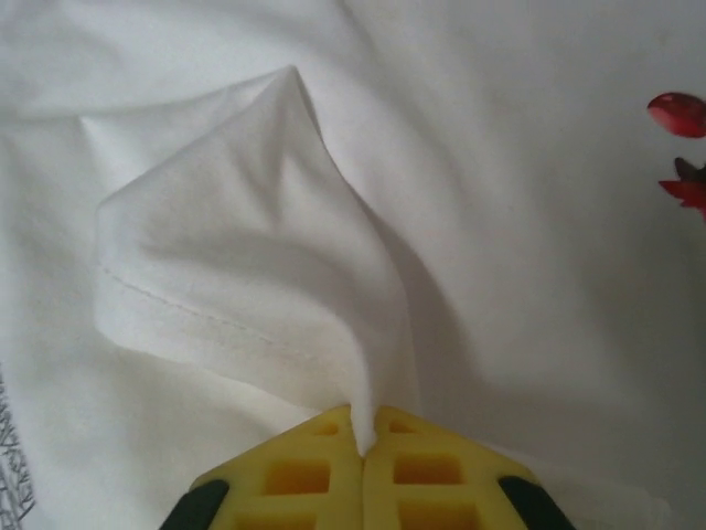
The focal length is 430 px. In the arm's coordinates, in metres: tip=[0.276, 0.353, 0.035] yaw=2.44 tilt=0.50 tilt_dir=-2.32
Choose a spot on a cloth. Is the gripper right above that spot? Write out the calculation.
Cloth: pixel (499, 151)
Spot straight below the gripper: (359, 405)
Gap right in the picture: about 0.039 m
Gap up in the picture: about 0.067 m
Picture right, in the arm's axes = (cos(yaw), sin(yaw)) = (cos(2.44), sin(2.44)) = (-0.764, 0.645)
Picture up, in the arm's axes = (-sin(yaw), cos(yaw)) = (-0.645, -0.764)
Move = gap right * picture right + gap up * picture up = 0.039 * (-0.764, 0.645) + 0.067 * (-0.645, -0.764) = (-0.073, -0.026) m
Target = tip + move = (0.276, 0.353) + (-0.073, -0.026) = (0.203, 0.327) m
Distance to move = sqrt((-0.073)^2 + (-0.026)^2) = 0.077 m
Lined up (within 0.02 m)? 0.077 >= 0.02, so no
